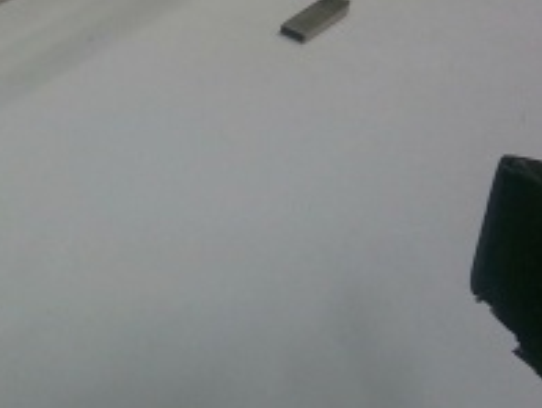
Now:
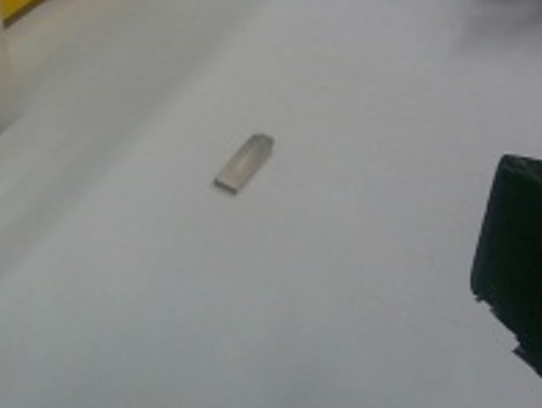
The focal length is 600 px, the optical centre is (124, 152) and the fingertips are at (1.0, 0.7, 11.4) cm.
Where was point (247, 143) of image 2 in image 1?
[320, 1]
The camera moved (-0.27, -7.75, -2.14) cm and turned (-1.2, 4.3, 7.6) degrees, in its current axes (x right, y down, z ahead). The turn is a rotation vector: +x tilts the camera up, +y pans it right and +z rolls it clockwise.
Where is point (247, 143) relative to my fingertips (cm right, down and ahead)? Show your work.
In image 1: (320, 1)
Lens distortion: small
Without the rotation = (320, 1) rotated by (1.2, -4.3, -7.6) degrees = (250, -31)
Parallax in y = -31 - 143 = -174 px
Pixels from centre = -31 - 152 = -183 px
Depth = (focal length × move down - pixels from centre × move ahead) / parallax = (600 × (-7.75) - (-183) × (-2.14)) / (-174) = (-4650 - 391.62) / (-174) = -5041.62 / (-174) = 29.0 cm
Right of the camera = (x - centre x) × depth / focal length = (247 - 124) × 29.0 / 600 = 5.9 cm
Down from the camera = (y - centre y) × depth / focal length = (143 - 152) × 29.0 / 600 = -0.4 cm
From the fingertips = (right, down, depth) - fingertips = (5.9, -0.4, 29.0) - (1.0, 0.7, 11.4) = (4.9, -1.1, 17.6) cm
If I closed now, would that point be between the fingertips? no
